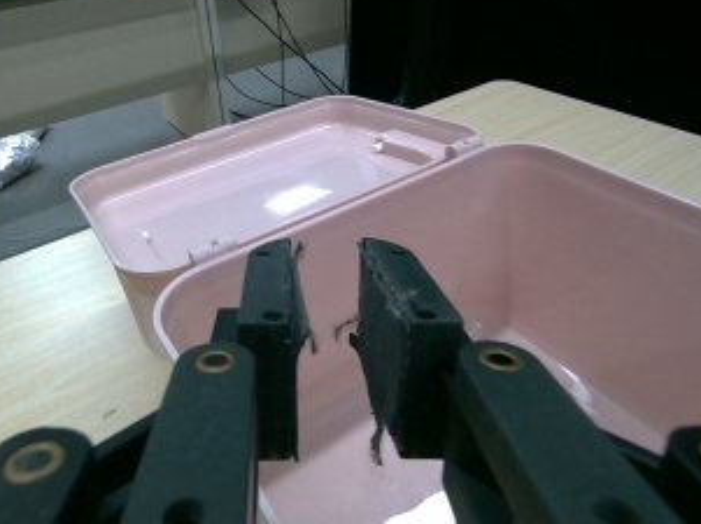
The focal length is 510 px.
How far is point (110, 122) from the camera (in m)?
2.222
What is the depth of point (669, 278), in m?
0.226
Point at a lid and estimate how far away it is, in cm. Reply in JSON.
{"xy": [192, 199], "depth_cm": 33.4}
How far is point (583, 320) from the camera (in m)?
0.273
